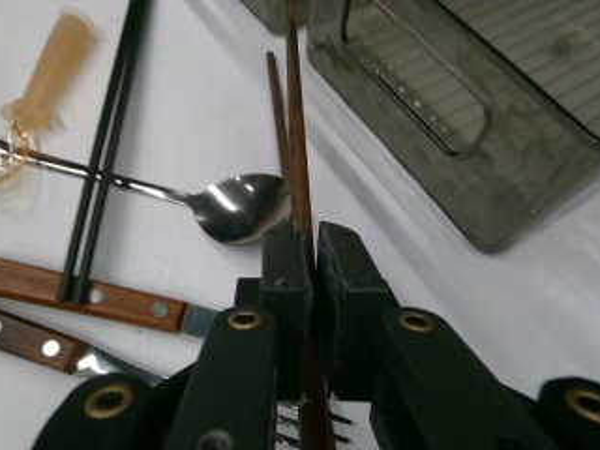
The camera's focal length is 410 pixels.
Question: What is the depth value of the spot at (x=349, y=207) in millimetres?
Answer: 195 millimetres.

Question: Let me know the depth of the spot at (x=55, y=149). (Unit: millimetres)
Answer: 204 millimetres.

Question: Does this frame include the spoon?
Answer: Yes.

